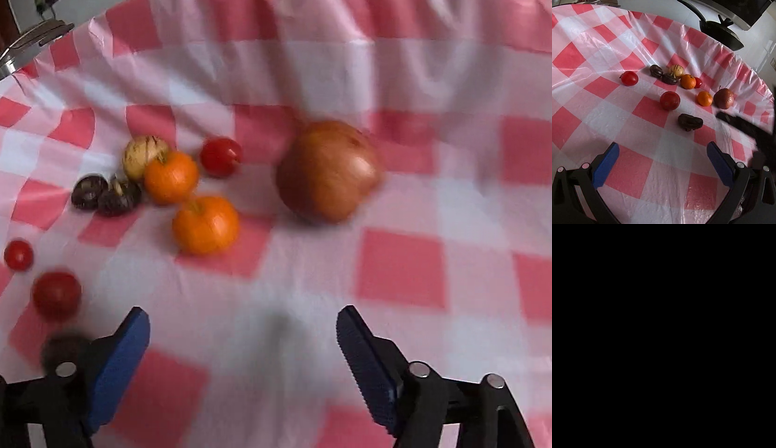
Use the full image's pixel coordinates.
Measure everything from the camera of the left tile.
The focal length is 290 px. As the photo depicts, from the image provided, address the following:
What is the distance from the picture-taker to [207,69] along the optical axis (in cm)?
20.3

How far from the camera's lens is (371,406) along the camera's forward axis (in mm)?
75

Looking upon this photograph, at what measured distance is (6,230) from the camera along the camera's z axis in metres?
0.205

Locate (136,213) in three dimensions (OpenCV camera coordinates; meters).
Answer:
(-0.115, -0.009, 0.221)

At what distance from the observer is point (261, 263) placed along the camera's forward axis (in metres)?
0.172

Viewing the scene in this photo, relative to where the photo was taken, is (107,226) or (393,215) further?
(107,226)

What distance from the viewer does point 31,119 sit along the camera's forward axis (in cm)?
23.6

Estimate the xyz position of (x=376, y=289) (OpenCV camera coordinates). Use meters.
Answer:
(0.056, 0.035, 0.149)

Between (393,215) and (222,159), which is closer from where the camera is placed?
(393,215)

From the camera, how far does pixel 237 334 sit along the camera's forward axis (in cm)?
14.0

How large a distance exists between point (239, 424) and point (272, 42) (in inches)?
8.88

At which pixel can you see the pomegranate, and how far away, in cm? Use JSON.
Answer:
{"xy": [329, 172], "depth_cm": 14.8}

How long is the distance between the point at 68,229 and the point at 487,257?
34.2 centimetres

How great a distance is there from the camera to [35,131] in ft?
0.758

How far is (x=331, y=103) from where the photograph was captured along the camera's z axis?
0.195 m

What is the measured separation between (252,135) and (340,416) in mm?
215

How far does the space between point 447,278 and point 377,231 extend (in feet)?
0.179

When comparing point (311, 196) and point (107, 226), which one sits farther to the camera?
point (107, 226)
